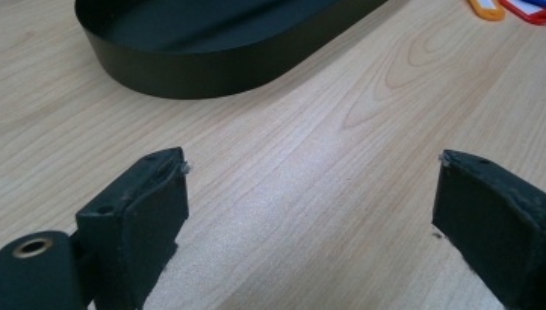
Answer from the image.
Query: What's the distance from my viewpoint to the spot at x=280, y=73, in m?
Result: 0.20 meters
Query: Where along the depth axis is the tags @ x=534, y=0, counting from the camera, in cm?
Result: 25 centimeters
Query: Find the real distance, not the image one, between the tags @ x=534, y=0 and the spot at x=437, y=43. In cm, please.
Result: 10 centimeters
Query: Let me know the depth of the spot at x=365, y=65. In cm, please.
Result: 21 centimeters
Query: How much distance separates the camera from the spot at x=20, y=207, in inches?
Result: 6 inches
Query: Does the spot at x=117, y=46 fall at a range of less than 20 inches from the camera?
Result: yep
